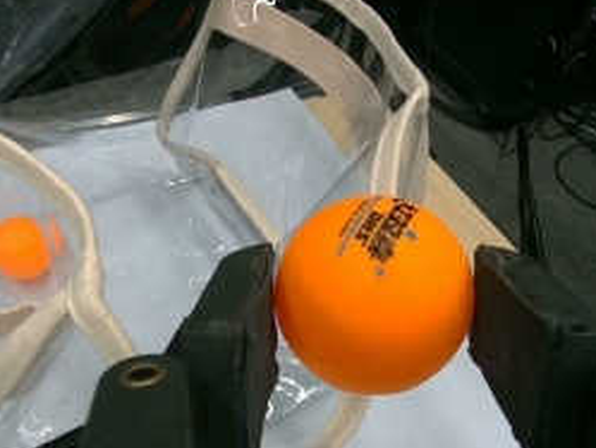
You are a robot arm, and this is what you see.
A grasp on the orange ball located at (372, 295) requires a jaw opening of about 3.5cm.
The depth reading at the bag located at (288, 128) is 46.9cm.
